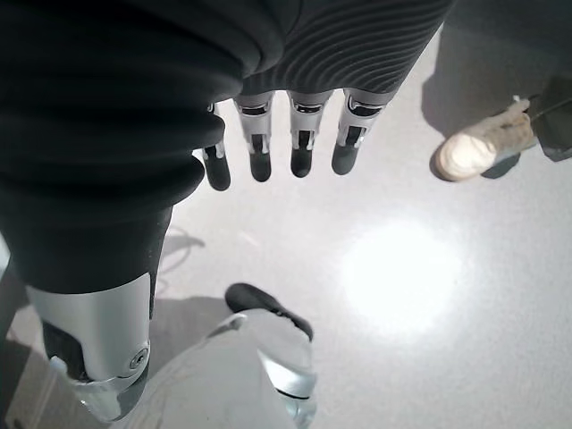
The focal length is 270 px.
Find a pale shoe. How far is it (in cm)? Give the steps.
Position in the image: (477, 148)
Endpoints: (475, 123), (498, 163)
Apparent size = √((498 − 475)² + (163 − 123)²) = 46 px
Physical size ≈ 9.0 cm
Distance from the camera = focal length × physical size / apparent size = 270 × 9.0 / 46 = 52.8 cm
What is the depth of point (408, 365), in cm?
52.8
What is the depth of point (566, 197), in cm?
55.5
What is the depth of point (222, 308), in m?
0.574
